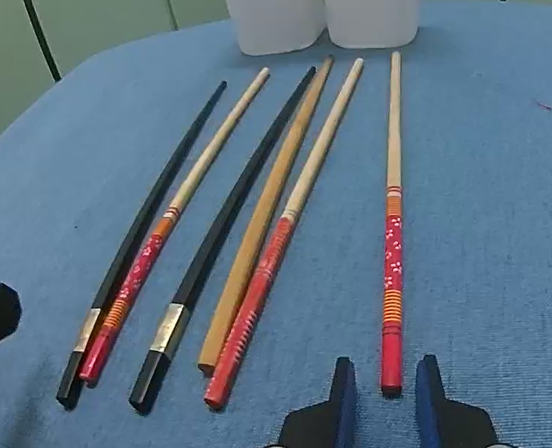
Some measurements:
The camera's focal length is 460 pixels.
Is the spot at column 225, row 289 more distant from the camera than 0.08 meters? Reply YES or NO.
YES
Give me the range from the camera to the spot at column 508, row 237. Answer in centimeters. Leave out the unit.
15.3
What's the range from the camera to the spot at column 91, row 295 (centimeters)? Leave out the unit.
19.0
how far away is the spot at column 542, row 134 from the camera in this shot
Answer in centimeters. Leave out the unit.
19.3
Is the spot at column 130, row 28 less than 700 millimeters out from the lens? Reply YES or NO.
NO
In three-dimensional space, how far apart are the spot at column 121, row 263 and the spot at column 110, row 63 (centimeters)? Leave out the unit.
35.3
